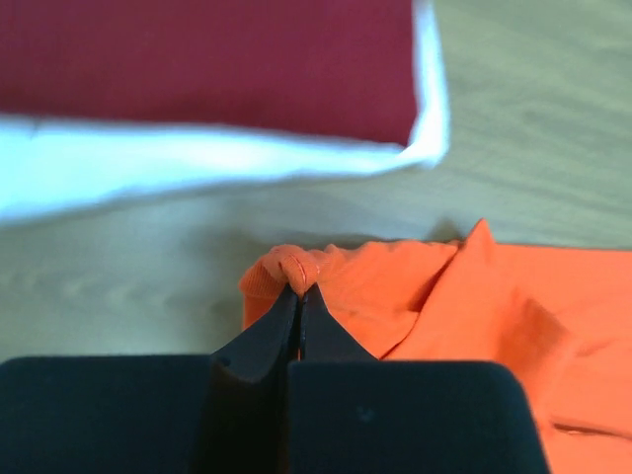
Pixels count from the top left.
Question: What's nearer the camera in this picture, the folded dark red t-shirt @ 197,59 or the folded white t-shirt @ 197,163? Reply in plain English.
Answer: The folded dark red t-shirt is nearer.

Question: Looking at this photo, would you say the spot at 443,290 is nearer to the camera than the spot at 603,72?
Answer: yes

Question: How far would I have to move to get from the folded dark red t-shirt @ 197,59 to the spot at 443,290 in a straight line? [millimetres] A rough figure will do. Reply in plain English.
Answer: 188 mm or so.

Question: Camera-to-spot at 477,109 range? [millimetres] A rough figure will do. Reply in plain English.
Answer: It's about 266 mm away.

